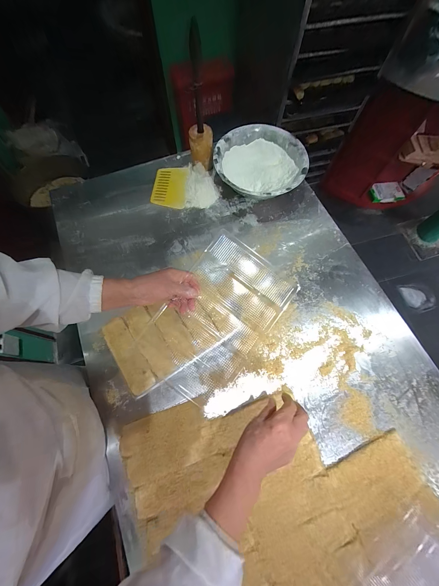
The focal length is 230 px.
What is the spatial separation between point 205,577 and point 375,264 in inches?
67.76

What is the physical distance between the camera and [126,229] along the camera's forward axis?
0.724 metres

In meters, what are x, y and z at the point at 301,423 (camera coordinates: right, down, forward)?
(0.136, 0.216, 0.386)

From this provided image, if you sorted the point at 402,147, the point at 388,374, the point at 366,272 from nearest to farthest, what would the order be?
1. the point at 388,374
2. the point at 366,272
3. the point at 402,147

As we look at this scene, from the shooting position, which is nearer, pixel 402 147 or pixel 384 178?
pixel 402 147

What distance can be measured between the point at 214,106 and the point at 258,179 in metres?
1.231

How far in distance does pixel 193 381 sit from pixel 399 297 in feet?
5.030

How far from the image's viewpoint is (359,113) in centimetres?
123.8

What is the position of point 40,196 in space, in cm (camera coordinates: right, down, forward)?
(-107.8, -58.3, 139.8)

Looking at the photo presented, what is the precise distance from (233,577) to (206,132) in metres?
0.891

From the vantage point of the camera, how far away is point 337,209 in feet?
5.458

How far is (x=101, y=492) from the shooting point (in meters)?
0.457

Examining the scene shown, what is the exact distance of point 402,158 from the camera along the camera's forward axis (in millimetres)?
1329

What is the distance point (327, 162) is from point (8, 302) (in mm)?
1804

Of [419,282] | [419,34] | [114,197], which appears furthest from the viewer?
[419,282]

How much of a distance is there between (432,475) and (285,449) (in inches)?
15.91

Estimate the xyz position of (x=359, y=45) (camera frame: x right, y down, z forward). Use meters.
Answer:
(0.585, -1.032, 0.966)

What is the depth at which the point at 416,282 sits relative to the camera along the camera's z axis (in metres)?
1.517

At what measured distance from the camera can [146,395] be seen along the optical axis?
1.782 ft

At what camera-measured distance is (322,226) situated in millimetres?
716

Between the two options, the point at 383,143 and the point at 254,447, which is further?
the point at 383,143

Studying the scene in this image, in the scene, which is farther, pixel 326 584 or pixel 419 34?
pixel 419 34

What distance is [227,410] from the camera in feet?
1.770
